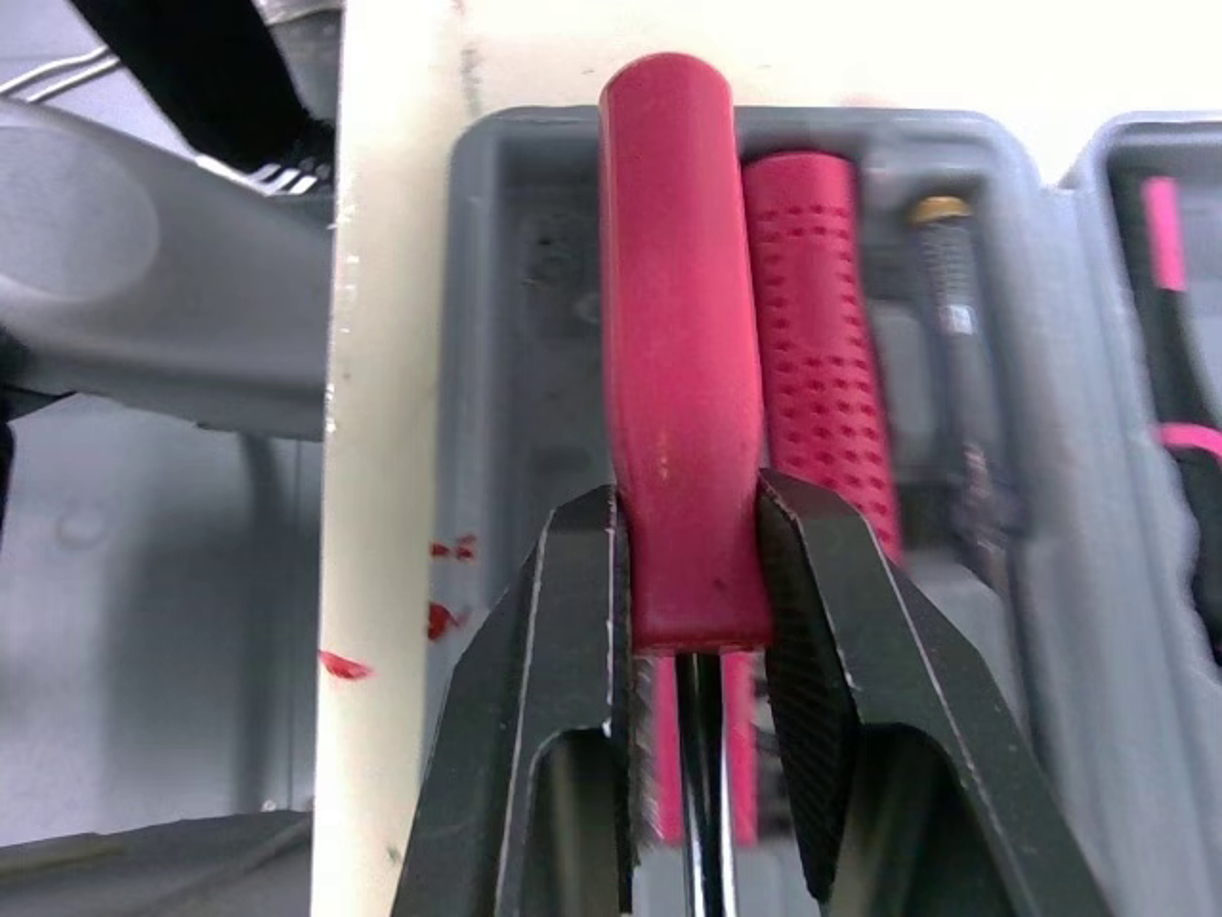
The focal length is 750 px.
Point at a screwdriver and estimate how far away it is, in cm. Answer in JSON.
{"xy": [680, 354], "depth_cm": 9.3}
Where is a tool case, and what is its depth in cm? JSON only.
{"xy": [1100, 660], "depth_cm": 12.7}
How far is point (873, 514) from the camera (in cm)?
13.3
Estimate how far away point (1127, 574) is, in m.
0.129
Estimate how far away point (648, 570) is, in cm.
8.4
